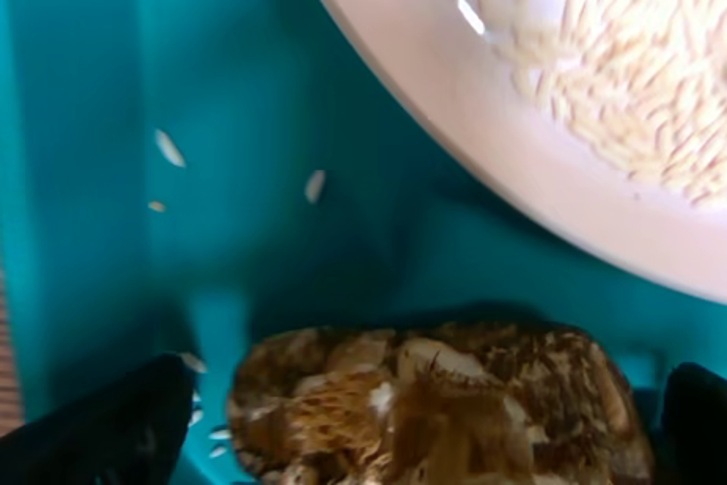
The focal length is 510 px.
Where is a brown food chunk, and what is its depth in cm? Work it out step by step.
Position in the image: (427, 402)
Endpoints: (227, 403), (633, 403)
Apparent size = 633 - 227 = 406 px
True size ≈ 6.6 cm
Distance from the camera = focal length · true size / apparent size = 510 · 6.6 / 406 = 8.3 cm
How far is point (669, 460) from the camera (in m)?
0.095
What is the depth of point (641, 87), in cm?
8.0
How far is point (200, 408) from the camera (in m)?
0.102
